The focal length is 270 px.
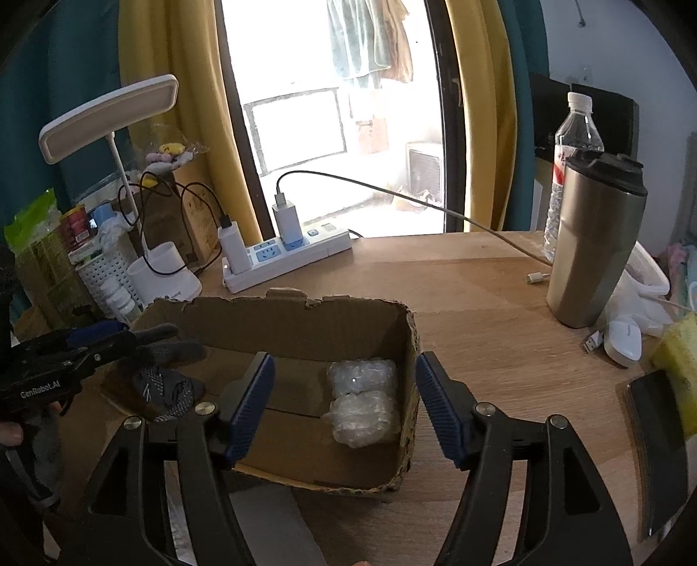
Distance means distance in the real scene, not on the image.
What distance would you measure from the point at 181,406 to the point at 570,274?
0.372 meters

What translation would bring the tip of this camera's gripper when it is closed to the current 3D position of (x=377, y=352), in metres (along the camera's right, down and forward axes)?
(0.025, 0.017, 0.078)

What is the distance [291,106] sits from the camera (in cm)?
145.0

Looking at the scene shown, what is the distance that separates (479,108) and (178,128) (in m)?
0.780

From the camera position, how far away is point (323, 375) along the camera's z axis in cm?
21.8

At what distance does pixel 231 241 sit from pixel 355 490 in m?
0.293

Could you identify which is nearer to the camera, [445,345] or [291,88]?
[445,345]

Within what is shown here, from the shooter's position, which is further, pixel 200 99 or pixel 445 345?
pixel 200 99

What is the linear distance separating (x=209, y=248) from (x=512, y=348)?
479 mm

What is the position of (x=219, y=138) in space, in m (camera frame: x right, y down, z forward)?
(-0.232, -0.271, 0.406)

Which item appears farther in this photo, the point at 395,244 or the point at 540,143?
the point at 540,143

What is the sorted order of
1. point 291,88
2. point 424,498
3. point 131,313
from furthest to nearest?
point 291,88 > point 131,313 > point 424,498

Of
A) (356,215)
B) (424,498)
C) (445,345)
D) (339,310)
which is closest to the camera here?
(424,498)

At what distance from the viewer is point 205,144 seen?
40.3 cm

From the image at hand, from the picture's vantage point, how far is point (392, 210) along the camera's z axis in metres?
1.818

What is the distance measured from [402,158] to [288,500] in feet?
5.607

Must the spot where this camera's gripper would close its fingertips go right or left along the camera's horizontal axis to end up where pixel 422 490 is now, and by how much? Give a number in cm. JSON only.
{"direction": "right", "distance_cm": 4.9}

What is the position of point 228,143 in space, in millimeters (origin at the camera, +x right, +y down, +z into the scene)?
(-220, -267, 422)

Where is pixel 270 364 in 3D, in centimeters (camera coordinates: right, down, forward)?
(-3.2, 3.5, 11.1)

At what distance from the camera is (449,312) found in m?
0.255

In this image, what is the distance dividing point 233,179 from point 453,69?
2.997 feet

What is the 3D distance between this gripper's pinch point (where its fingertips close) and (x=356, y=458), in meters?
0.088

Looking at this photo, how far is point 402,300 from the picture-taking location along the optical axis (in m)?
0.282

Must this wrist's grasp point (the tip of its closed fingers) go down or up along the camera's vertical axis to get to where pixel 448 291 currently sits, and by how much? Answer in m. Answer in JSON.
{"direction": "up", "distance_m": 0.030}

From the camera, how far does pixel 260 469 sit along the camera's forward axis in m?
0.157

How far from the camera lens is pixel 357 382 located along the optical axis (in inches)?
6.57

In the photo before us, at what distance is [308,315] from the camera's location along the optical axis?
0.665ft
